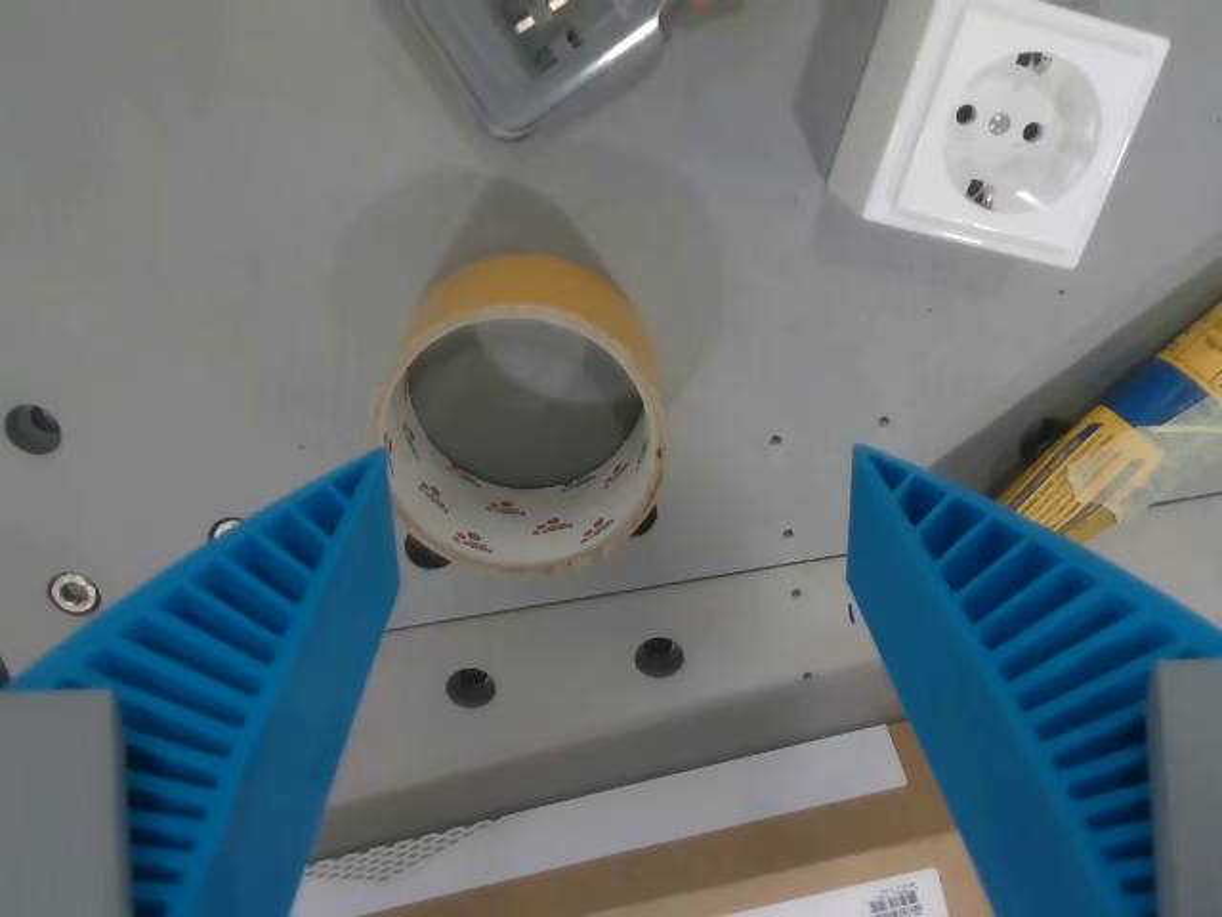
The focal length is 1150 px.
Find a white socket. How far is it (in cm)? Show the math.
Pixel: (999, 109)
Edges: (862, 83), (1120, 159)
Size in the image = sqrt((1120 - 862)^2 + (159 - 83)^2) = 269 px
Actual size: about 7.2 cm
Depth = focal length * actual size / size in the image = 1150 * 7.2 / 269 = 30.8 cm
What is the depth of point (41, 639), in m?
0.42
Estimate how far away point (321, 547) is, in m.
0.13
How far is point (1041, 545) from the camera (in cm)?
11.6
